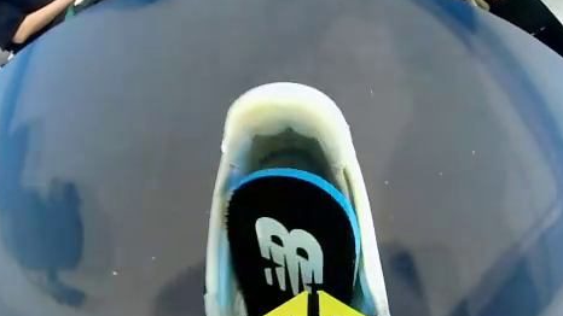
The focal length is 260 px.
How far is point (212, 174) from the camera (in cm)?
19.1
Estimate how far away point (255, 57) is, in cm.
21.3
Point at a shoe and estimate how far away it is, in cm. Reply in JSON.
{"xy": [290, 220], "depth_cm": 10.0}
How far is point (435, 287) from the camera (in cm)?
19.2
